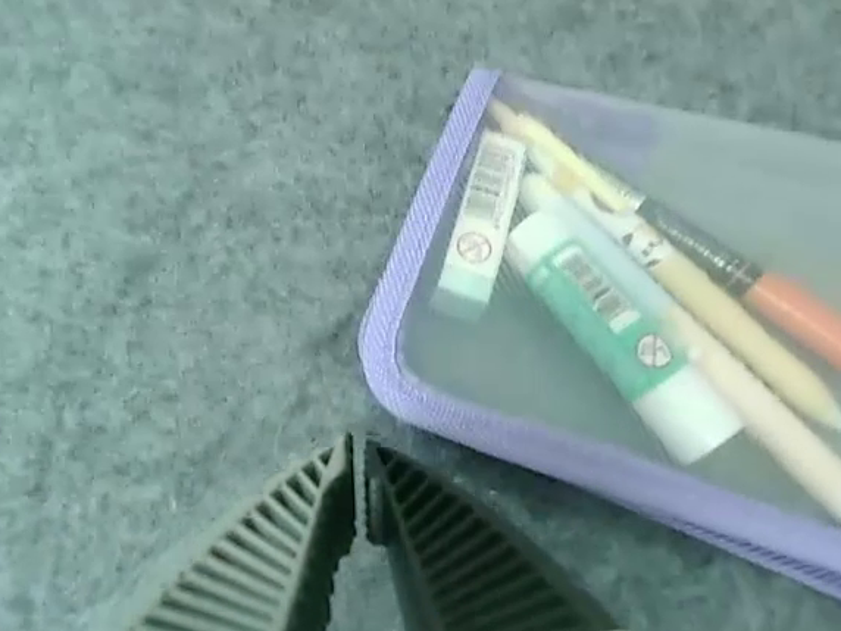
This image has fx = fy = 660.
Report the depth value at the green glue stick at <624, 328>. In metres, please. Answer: 0.196 m
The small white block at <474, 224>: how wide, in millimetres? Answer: 17 mm
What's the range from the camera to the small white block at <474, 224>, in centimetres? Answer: 21.0 cm
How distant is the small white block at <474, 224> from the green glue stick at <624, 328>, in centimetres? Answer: 5.6 cm
